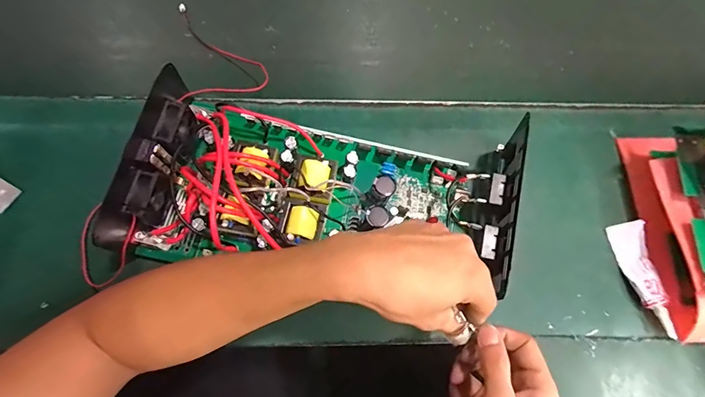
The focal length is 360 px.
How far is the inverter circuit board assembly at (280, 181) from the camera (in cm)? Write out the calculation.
Edge pixels: (121, 156), (517, 211)
True span ~ 41.2 cm
Span in the image = sqrt((517 - 121)**2 + (211 - 156)**2) = 400 px
Distance from the camera = focal length * true span / span in the image = 360 * 41.2 / 400 = 37.1 cm
